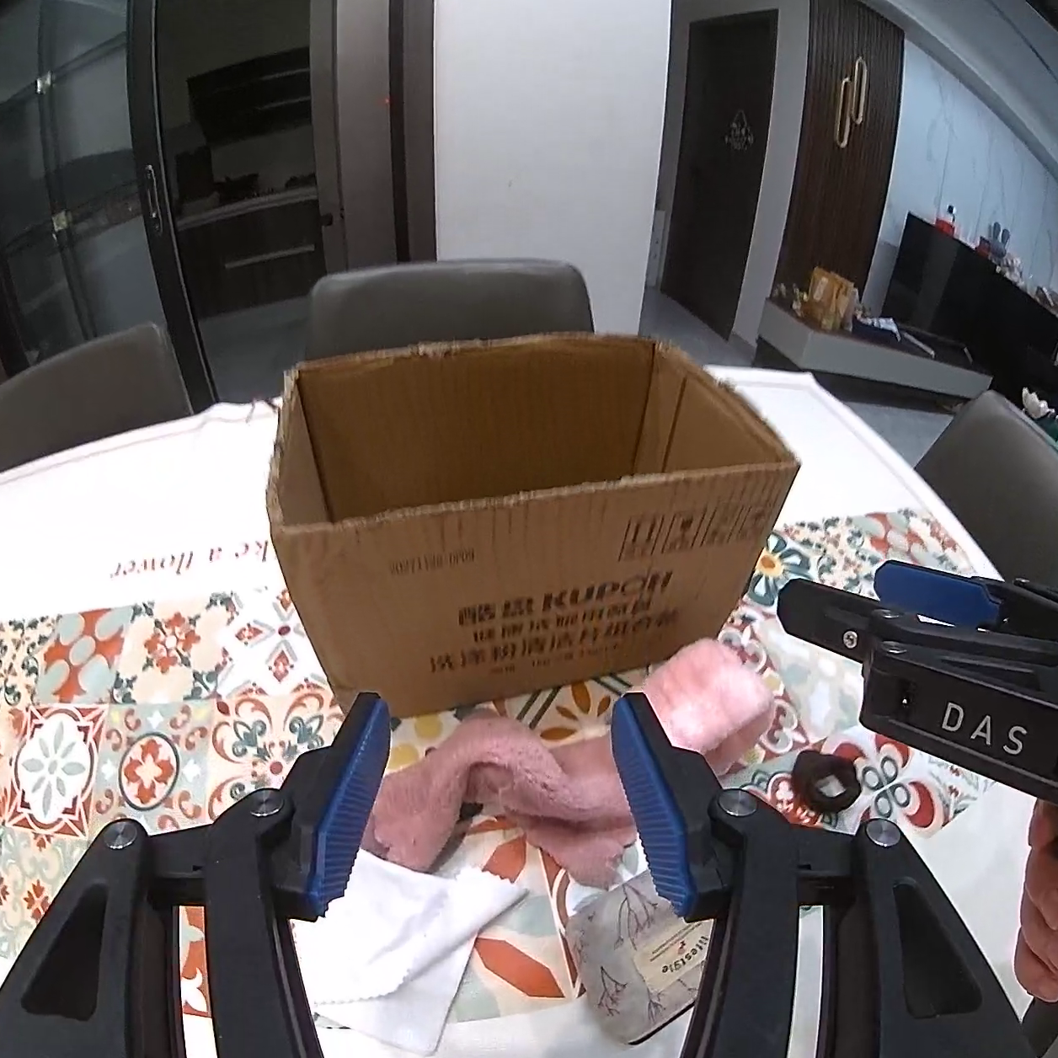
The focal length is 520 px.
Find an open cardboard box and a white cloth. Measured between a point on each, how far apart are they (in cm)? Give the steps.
Open cardboard box: at (531, 540), depth ≈ 19.6 cm
White cloth: at (406, 953), depth ≈ 18.6 cm
Difference across the image ≈ 19.2 cm
Depth difference = 19.6 − 18.6 = 1.0 cm
Total distance = √(difference across the image² + depth difference²) = √(19.2² + 1.0²) = 19.2 cm
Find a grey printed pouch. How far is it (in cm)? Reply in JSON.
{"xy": [640, 961], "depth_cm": 17.8}
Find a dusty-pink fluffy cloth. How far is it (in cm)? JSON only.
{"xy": [531, 780], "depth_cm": 21.1}
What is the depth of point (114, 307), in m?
1.24
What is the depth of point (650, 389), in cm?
32.0
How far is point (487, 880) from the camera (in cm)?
21.2
